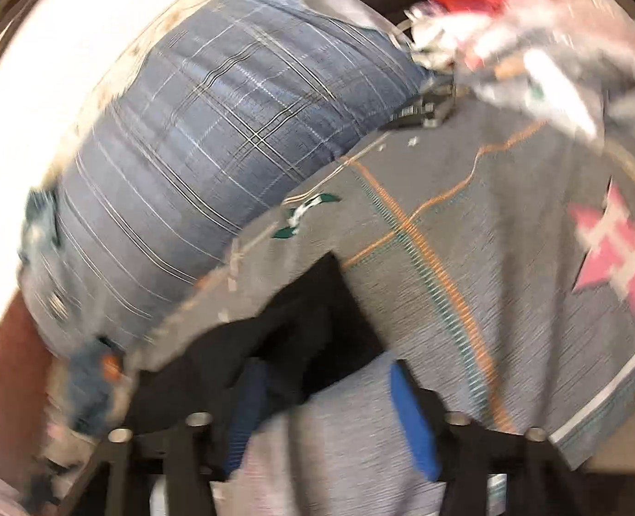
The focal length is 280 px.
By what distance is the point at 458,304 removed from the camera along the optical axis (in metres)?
0.167

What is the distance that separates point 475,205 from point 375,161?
0.163 m

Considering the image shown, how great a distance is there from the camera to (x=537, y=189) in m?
0.169

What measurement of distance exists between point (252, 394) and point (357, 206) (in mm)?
234

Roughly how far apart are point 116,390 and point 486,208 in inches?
29.96

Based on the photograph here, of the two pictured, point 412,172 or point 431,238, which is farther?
point 412,172

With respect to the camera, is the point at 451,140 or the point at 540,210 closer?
the point at 540,210

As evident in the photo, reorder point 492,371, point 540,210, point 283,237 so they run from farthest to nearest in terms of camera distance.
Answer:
point 283,237 > point 540,210 > point 492,371

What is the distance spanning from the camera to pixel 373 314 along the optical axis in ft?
0.665

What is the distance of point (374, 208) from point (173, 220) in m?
0.404

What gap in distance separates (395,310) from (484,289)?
6.5cm

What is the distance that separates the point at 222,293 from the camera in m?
0.379

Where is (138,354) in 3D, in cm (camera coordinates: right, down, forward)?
(-40.6, 20.3, 51.7)

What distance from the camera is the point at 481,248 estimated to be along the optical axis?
176 millimetres

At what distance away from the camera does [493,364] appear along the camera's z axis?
0.435 ft

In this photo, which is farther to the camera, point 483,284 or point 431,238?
point 431,238

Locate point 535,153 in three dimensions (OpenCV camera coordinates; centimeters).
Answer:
(19.2, -10.1, 18.5)

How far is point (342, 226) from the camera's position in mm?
285

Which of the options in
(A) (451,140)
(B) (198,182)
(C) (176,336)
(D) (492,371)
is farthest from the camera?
(B) (198,182)

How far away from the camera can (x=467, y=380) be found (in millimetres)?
137

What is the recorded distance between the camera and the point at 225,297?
0.363 m

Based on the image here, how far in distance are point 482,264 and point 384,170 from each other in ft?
0.576

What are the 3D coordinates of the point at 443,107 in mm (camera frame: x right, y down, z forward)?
(151, -189, 288)
